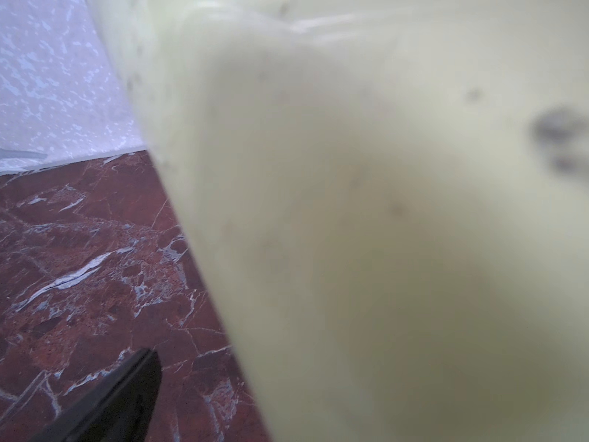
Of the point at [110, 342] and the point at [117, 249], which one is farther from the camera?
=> the point at [117, 249]
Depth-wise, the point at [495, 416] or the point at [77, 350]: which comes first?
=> the point at [495, 416]
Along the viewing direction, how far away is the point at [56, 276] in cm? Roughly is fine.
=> 26 cm
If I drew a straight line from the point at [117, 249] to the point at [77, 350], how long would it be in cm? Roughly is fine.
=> 10 cm
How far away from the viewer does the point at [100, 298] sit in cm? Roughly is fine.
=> 24 cm
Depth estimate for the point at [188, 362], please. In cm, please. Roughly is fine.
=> 21 cm
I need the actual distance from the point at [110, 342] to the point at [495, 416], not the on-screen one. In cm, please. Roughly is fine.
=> 31 cm
